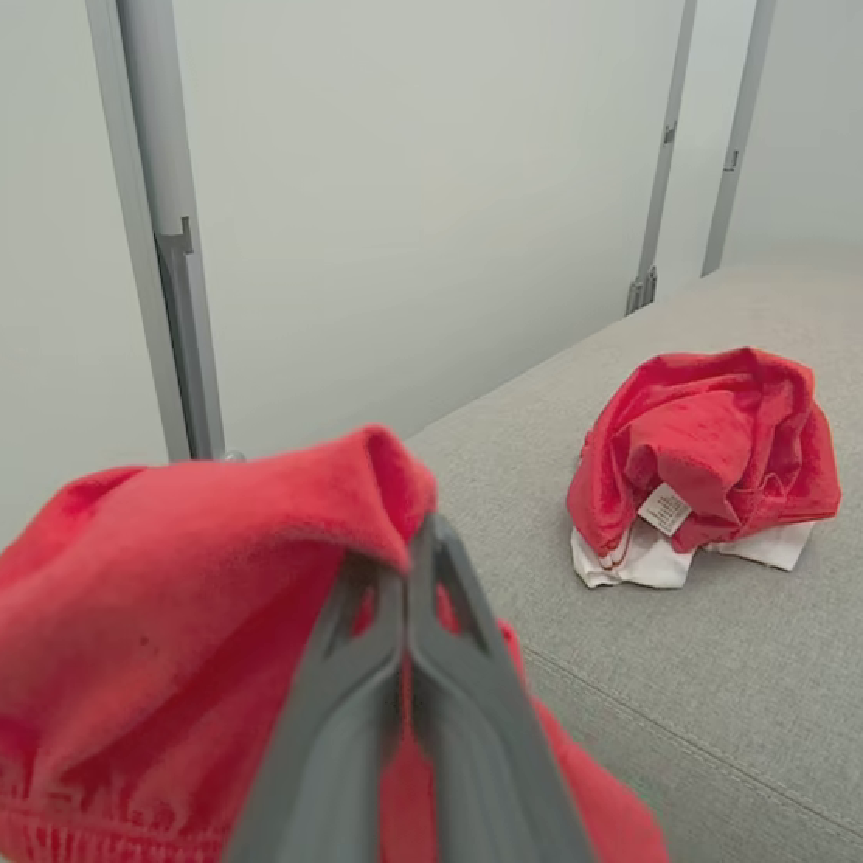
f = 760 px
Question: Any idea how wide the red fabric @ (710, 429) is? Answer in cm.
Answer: 15.7 centimeters

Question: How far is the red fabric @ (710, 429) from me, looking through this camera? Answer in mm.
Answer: 435 millimeters

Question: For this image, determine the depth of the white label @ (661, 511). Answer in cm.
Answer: 46.6 centimeters

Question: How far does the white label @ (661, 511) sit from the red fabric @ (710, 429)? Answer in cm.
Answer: 6.0 centimeters

